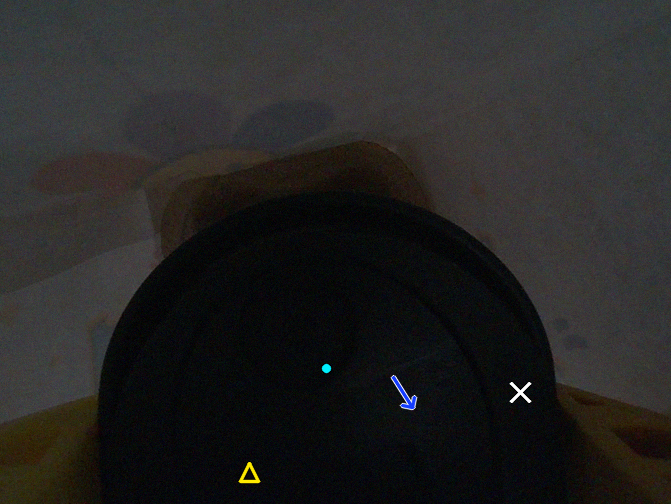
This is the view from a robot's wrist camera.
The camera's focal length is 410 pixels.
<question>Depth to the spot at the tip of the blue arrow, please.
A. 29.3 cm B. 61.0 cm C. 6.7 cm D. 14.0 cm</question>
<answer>C</answer>
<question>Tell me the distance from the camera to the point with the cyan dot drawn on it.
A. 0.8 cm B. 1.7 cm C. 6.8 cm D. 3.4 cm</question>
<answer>C</answer>
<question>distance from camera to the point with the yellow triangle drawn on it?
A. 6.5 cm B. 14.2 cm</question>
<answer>A</answer>
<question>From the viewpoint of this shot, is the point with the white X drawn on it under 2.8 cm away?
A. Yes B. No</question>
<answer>B</answer>
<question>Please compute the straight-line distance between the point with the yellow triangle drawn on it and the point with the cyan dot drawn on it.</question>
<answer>2.0 cm.</answer>
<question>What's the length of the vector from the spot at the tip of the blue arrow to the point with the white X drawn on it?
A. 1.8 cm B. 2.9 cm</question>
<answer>A</answer>
